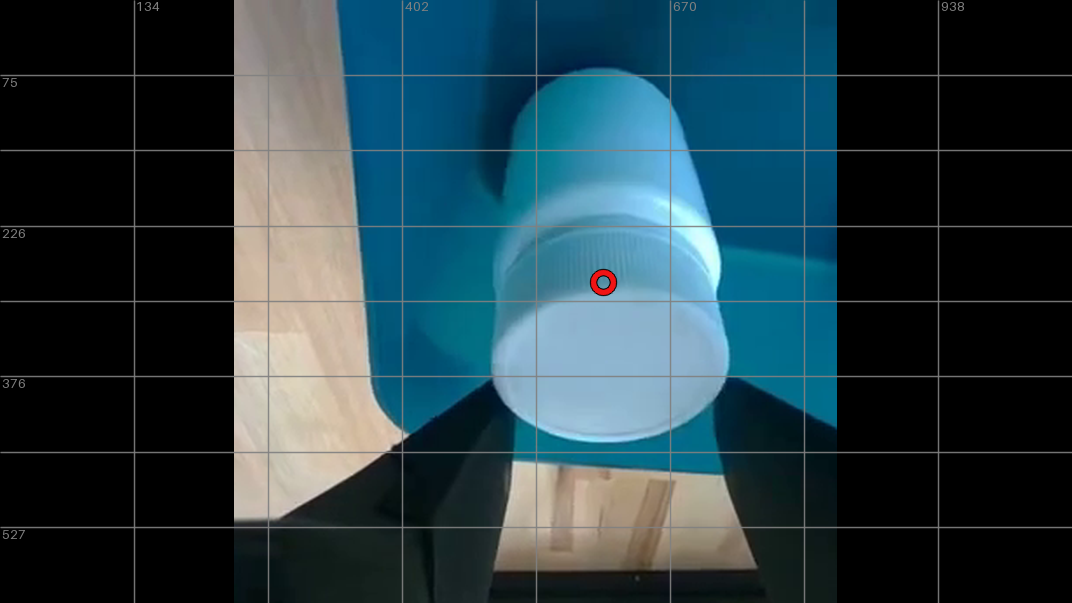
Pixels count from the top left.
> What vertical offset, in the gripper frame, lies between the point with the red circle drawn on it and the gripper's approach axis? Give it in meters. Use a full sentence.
In the wrist camera image, the vertical offset of the point with the red circle drawn on it from the gripper's pointing line is 0.032 m up.
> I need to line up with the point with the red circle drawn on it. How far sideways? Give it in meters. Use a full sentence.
To be in line with the point with the red circle drawn on it, the fingertips should slide 0.006 m left.
